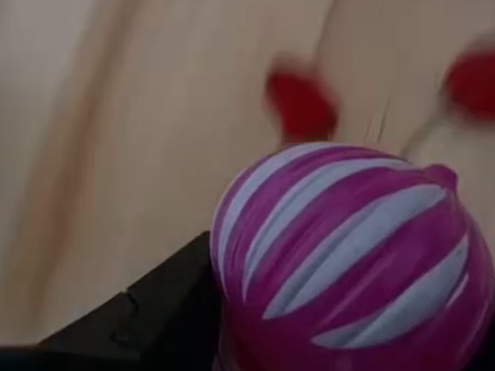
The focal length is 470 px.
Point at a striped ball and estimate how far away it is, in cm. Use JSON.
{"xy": [353, 272], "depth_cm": 6.4}
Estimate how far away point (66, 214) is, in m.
0.180
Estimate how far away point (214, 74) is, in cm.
17.4
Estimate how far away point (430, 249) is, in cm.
6.3
